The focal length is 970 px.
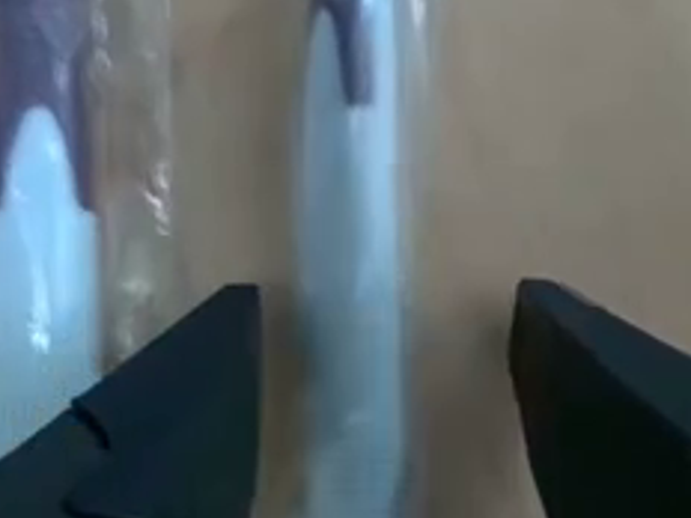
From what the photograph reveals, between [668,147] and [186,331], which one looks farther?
[668,147]

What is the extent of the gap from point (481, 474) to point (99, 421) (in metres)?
0.052

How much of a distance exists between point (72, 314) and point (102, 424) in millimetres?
41

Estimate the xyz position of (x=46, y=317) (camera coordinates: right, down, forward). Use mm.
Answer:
(-34, 6, 110)

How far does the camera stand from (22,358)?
11.0cm

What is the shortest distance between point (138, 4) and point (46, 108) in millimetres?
17

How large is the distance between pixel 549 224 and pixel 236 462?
0.046 metres

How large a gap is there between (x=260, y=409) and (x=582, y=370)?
0.034 m

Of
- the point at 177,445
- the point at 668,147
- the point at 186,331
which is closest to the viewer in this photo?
the point at 177,445

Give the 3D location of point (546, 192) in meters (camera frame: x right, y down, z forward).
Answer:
(0.023, -0.008, 0.112)

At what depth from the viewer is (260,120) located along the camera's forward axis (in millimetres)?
114

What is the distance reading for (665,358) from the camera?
0.087 meters

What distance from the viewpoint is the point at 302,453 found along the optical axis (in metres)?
0.112

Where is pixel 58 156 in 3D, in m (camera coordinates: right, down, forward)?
(-0.034, -0.012, 0.111)

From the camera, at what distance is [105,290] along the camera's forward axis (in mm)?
114

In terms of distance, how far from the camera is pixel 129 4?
115mm

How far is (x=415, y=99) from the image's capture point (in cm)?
11.4

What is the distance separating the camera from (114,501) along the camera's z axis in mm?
62

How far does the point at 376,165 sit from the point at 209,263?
23 millimetres

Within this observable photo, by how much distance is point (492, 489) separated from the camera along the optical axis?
0.366 ft

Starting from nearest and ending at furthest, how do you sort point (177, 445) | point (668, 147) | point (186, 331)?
point (177, 445) → point (186, 331) → point (668, 147)

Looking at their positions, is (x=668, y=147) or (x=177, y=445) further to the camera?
(x=668, y=147)
